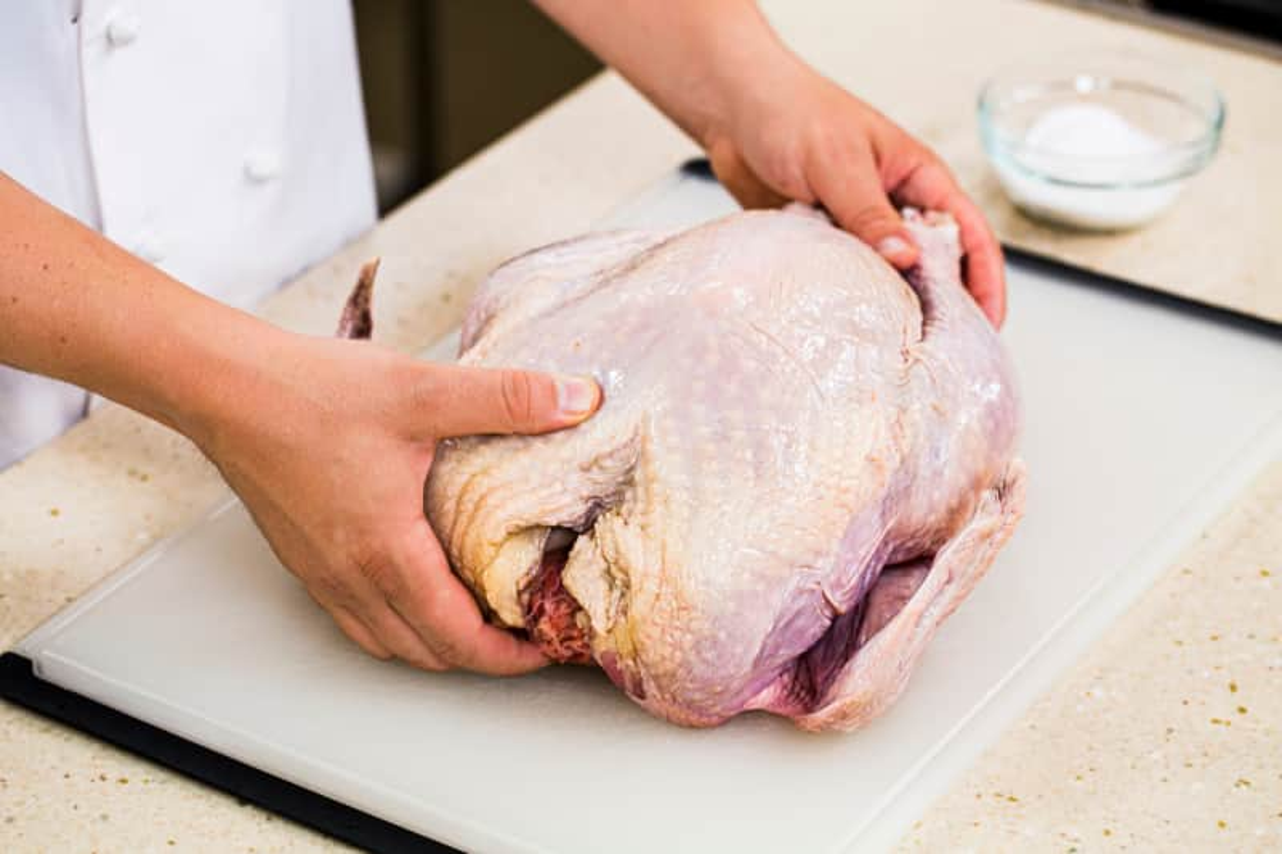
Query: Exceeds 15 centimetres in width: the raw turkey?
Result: yep
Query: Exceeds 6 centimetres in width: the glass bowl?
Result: yep
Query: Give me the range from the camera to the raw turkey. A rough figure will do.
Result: 108 centimetres
